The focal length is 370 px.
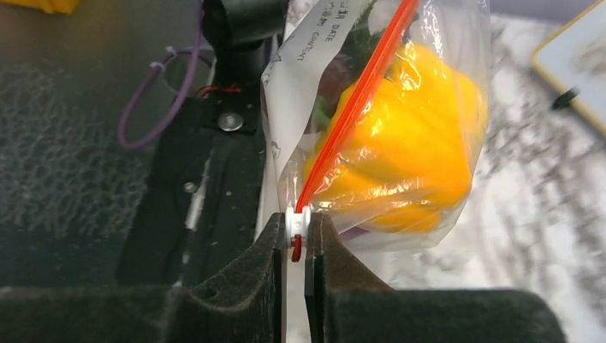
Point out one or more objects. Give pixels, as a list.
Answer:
- bag (399, 78)

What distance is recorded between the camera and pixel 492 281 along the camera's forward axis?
38.9 cm

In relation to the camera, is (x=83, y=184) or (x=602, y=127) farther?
(x=602, y=127)

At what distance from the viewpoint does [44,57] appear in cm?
50.4

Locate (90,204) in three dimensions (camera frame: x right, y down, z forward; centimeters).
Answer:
(-22.3, 3.5, 39.6)

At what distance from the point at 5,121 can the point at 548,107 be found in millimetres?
727

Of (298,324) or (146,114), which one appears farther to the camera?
(146,114)

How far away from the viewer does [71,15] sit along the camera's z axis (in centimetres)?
55.2

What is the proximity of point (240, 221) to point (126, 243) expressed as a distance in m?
0.114

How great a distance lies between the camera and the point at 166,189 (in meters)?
0.413

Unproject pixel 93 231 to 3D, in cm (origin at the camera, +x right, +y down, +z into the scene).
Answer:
(-21.1, 6.1, 38.2)

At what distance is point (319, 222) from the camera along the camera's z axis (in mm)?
128

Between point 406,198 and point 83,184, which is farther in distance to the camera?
point 83,184

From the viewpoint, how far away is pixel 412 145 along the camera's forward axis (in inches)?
6.74

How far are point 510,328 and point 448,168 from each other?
0.156m

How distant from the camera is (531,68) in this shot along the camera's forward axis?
588 mm

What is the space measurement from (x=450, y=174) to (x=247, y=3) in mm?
306

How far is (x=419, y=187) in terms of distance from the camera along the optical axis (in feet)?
0.569
